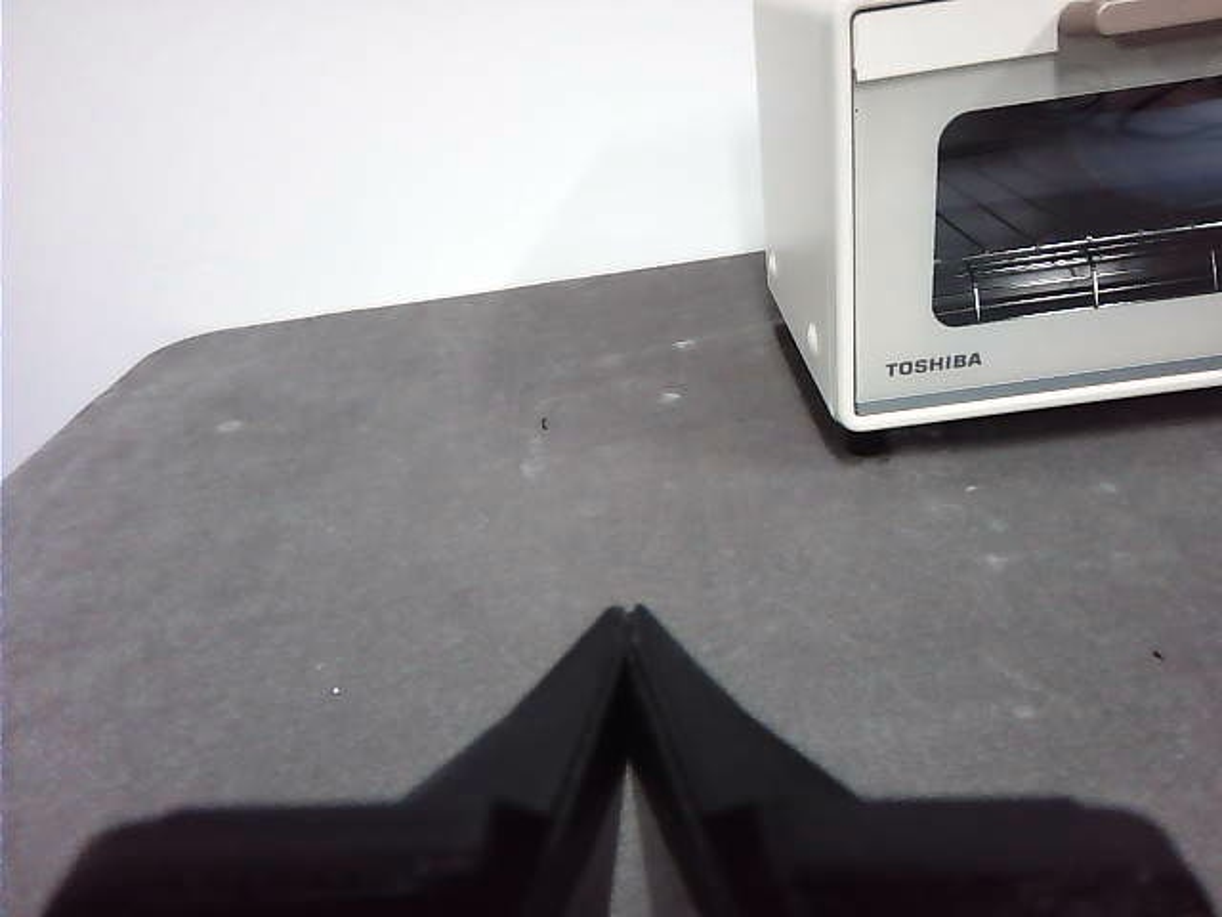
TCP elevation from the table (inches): 5.4
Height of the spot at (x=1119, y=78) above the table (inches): 6.4
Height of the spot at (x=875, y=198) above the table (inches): 5.1
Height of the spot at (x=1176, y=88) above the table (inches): 6.2
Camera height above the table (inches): 8.8
